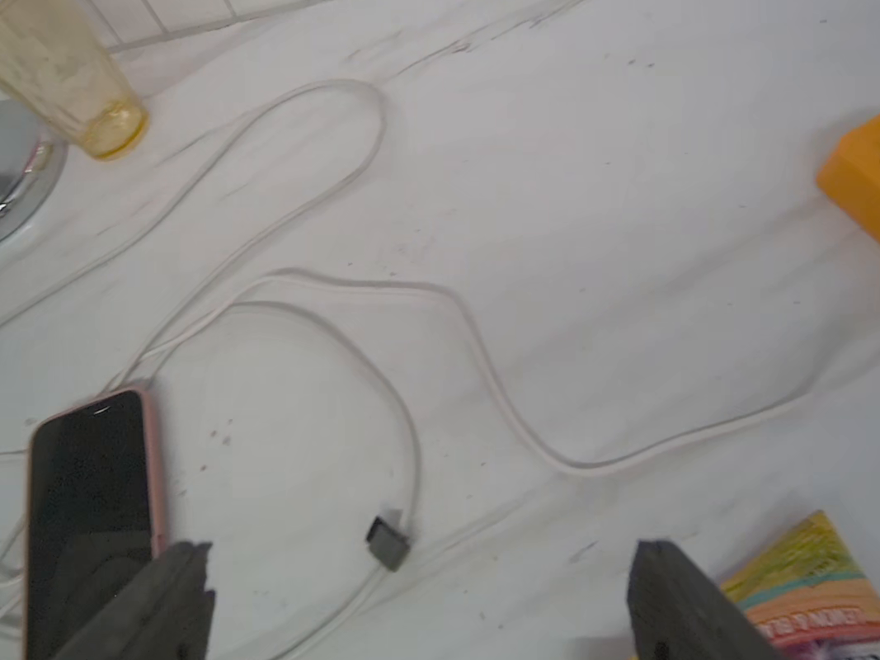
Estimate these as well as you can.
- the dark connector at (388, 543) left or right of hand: Left
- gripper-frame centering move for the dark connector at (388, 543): Left: 2 cm, then down: 15 cm
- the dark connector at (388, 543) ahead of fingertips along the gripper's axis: 12 cm
